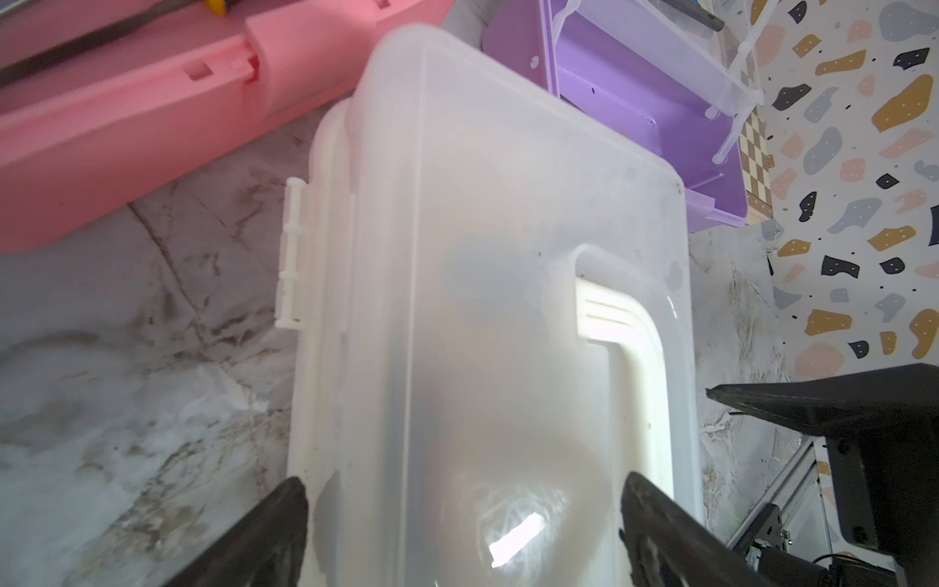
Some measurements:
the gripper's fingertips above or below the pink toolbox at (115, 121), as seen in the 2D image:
below
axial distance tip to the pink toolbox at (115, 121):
1.7 in
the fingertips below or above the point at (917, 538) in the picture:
above
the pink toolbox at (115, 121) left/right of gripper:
left
